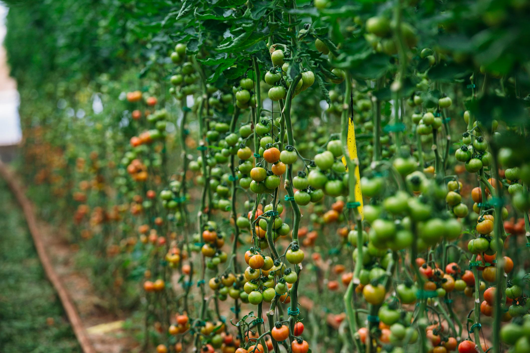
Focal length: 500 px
what length is the yellow sticky trap located at x=353, y=157
(in inches) Round it.
Answer: around 9 inches
